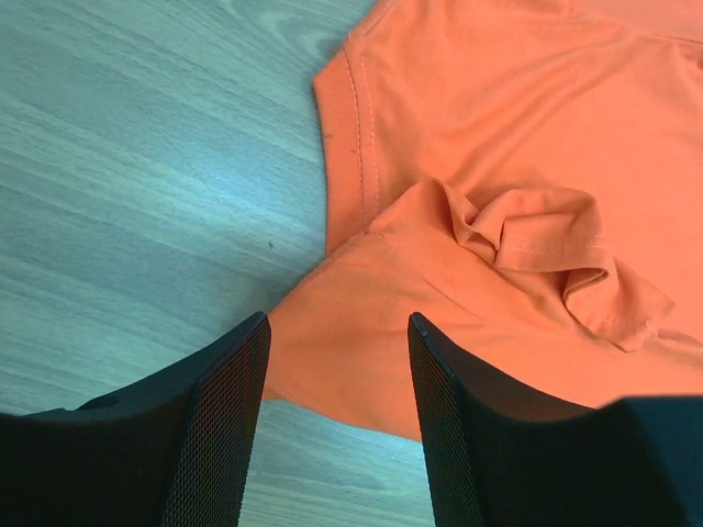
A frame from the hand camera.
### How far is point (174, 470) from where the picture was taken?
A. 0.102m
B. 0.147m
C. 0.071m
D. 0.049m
C. 0.071m

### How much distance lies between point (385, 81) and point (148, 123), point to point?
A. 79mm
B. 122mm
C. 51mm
B. 122mm

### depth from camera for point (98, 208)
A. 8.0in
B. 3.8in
A. 8.0in

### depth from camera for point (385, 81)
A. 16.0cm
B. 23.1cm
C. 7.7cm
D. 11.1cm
B. 23.1cm

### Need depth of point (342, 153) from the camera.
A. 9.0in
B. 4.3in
A. 9.0in

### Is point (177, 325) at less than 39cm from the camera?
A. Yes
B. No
A. Yes

